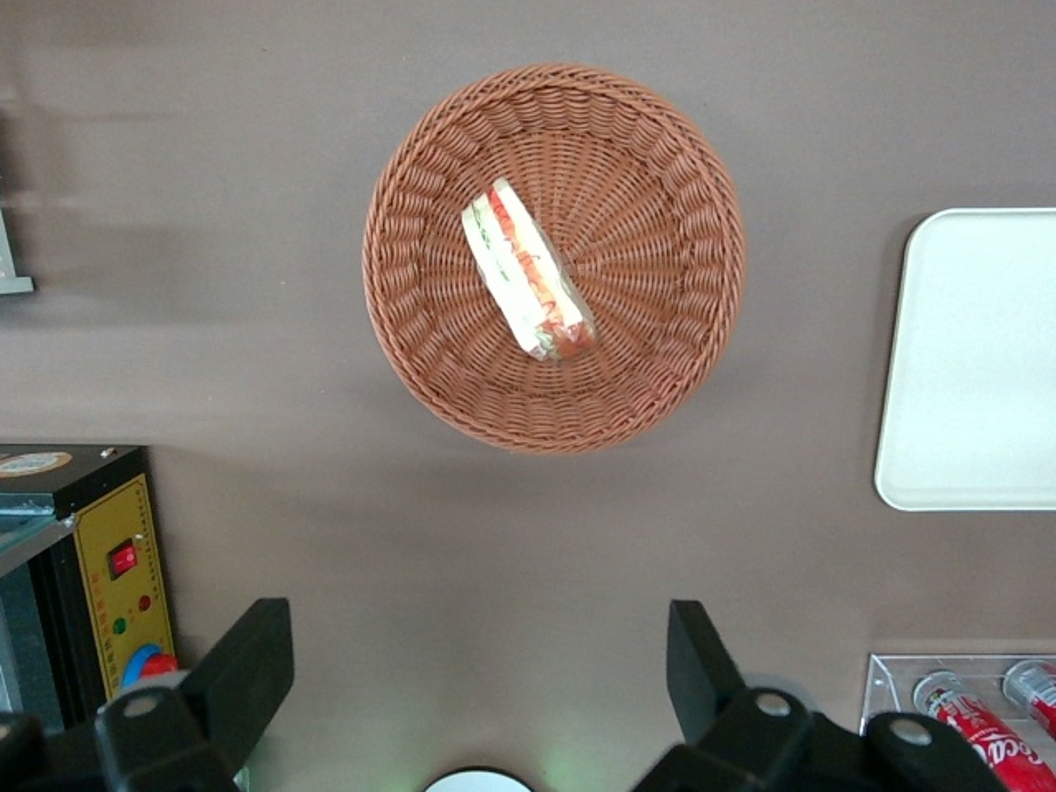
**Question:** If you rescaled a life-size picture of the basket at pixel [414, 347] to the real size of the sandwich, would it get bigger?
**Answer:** No.

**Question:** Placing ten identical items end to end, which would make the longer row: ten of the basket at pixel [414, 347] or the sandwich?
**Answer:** The basket.

